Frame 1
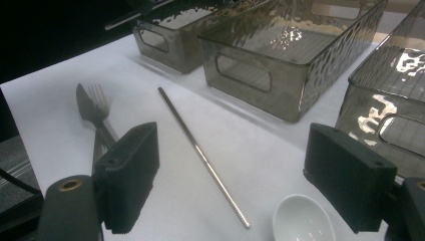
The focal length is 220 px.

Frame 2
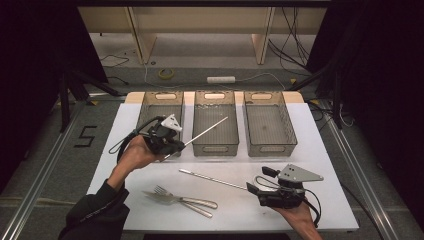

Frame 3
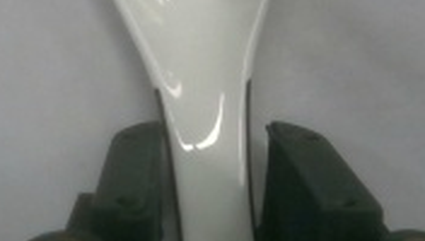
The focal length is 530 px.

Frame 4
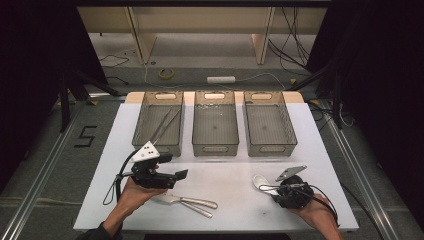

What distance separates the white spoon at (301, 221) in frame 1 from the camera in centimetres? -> ~16.3 centimetres
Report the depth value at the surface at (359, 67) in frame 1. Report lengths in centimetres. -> ~18.7 centimetres
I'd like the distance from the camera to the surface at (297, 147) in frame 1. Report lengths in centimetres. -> ~23.0 centimetres
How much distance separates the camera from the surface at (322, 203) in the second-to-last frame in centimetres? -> ~7.2 centimetres
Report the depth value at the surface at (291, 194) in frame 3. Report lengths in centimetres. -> ~8.2 centimetres
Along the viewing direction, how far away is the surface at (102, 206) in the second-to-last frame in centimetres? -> ~7.0 centimetres
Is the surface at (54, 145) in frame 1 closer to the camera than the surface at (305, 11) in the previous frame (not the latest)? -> nope
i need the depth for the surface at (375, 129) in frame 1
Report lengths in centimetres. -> ~18.1 centimetres
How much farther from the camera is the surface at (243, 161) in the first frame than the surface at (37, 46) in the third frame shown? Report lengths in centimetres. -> 10.8 centimetres
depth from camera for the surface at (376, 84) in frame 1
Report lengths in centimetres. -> ~28.1 centimetres
